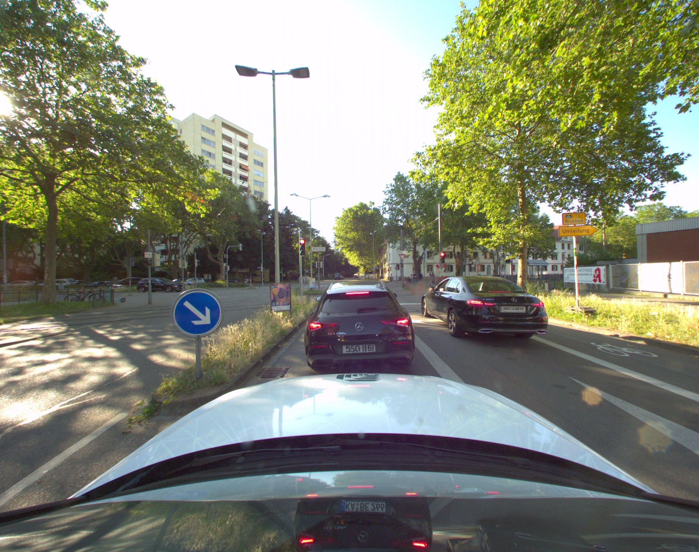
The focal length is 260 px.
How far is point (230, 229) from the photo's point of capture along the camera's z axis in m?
37.5

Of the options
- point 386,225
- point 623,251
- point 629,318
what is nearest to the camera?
point 629,318

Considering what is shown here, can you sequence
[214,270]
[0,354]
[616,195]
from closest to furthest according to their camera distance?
[0,354] → [616,195] → [214,270]

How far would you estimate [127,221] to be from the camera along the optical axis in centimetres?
1768

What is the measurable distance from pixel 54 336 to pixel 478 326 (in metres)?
11.7

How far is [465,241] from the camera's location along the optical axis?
34.7 meters

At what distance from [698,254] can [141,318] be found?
33376 millimetres

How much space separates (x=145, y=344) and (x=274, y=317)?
10.3ft

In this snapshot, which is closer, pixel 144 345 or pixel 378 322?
pixel 378 322

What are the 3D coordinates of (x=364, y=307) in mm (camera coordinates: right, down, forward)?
(153, 484, 3927)

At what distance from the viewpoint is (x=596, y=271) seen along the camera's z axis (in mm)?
18733

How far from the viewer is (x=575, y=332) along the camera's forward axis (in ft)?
21.9

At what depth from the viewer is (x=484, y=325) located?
5.33m

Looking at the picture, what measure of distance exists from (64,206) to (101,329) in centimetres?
1370

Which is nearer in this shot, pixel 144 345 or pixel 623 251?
pixel 144 345

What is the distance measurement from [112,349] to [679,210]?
413 ft

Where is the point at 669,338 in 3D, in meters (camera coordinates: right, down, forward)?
(6.67, 1.34, 5.54)

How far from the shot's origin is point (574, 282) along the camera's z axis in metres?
21.6

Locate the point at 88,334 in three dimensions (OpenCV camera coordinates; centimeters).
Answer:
(-789, 177, 775)

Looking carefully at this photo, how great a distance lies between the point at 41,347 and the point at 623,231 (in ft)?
298

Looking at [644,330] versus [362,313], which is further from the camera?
[644,330]

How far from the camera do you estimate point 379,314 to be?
12.4ft

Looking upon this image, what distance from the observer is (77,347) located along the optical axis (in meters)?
6.28
